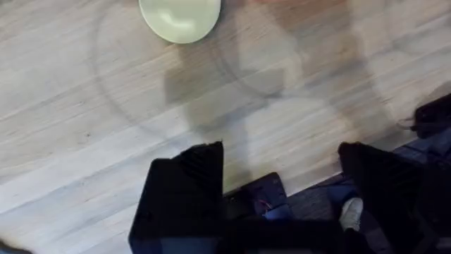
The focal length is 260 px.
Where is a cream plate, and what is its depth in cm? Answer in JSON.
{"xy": [180, 17], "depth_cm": 37.8}
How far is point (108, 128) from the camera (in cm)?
42.2
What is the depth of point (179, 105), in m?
0.427
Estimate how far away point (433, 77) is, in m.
0.484
